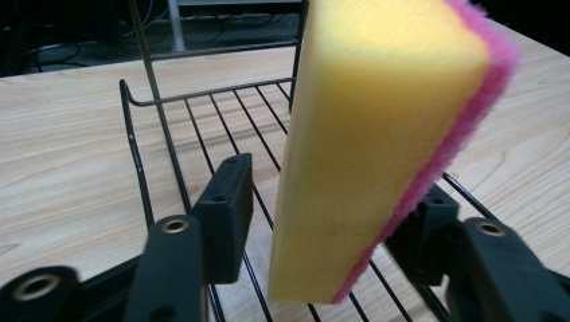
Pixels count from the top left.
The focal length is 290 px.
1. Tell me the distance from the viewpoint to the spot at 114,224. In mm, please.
170 mm.
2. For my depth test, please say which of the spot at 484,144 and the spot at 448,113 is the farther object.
The spot at 484,144.
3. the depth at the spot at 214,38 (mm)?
1583 mm.
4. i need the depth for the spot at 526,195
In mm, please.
220 mm.
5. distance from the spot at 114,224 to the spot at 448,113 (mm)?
182 mm.
